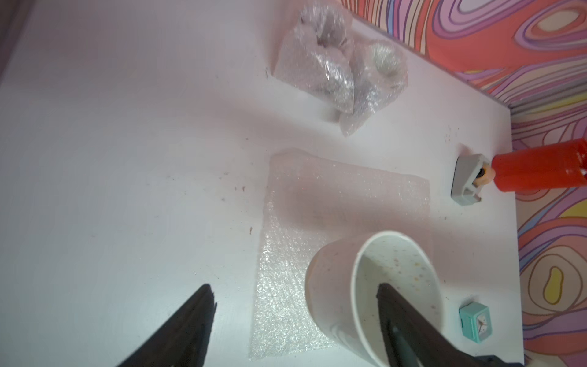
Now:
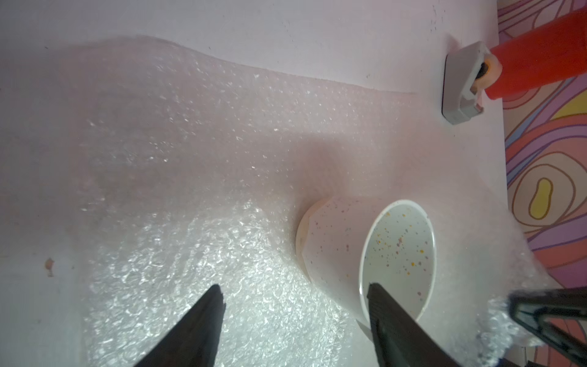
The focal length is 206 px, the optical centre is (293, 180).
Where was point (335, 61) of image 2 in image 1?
[376, 159]
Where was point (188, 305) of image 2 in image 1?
[289, 265]
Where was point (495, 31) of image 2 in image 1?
[508, 141]
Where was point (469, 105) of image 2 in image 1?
[470, 194]
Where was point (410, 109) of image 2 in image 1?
[423, 190]
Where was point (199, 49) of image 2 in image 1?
[313, 151]
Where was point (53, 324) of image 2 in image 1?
[246, 252]
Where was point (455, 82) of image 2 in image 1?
[462, 177]
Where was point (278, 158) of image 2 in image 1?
[338, 205]
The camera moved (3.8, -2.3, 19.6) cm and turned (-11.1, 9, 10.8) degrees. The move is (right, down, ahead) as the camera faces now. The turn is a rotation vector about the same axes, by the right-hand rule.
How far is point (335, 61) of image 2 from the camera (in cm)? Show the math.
Match in image 1: (376, 159)
Lens distortion: small, but non-square pixels can throw off triangulation
Estimated depth: about 23.8 cm
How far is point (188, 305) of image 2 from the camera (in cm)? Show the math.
Match in image 1: (289, 265)
Lens distortion: small, but non-square pixels can throw off triangulation
Estimated depth: about 15.9 cm
